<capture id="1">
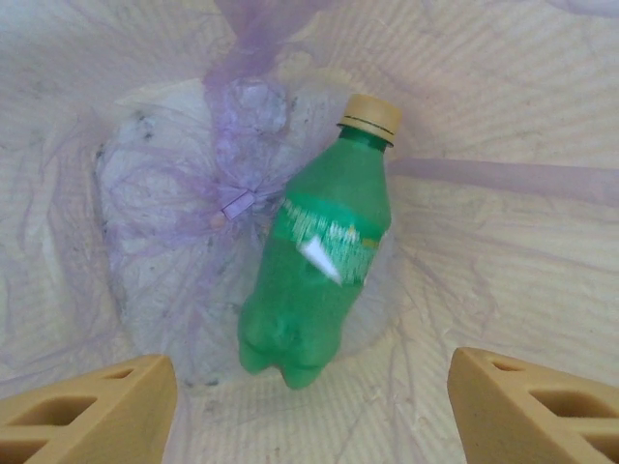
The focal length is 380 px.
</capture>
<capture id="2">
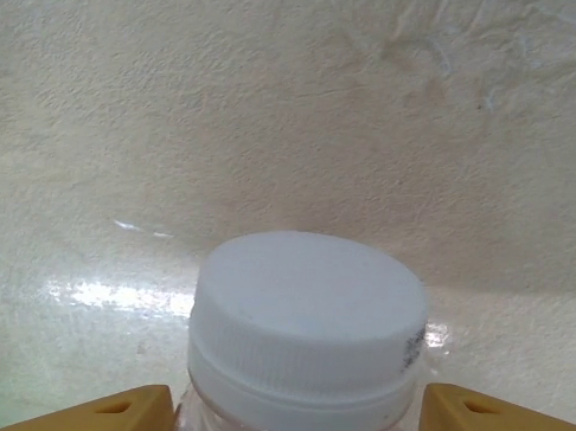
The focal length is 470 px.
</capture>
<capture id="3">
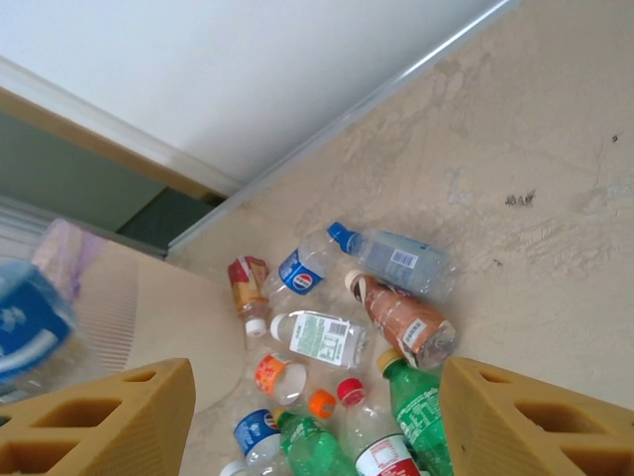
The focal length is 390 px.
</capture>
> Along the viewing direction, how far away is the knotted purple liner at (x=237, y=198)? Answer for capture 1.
24.9 centimeters.
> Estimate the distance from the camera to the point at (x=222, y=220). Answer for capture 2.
11.4 centimeters.
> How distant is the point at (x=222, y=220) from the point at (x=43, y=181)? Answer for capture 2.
4.6 centimeters.
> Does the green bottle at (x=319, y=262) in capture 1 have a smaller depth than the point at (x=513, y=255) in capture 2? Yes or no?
No.
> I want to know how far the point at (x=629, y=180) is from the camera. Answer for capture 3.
36.1 centimeters.
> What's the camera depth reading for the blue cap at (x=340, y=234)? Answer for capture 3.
54.3 centimeters.
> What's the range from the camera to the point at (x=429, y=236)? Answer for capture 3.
48.9 centimeters.
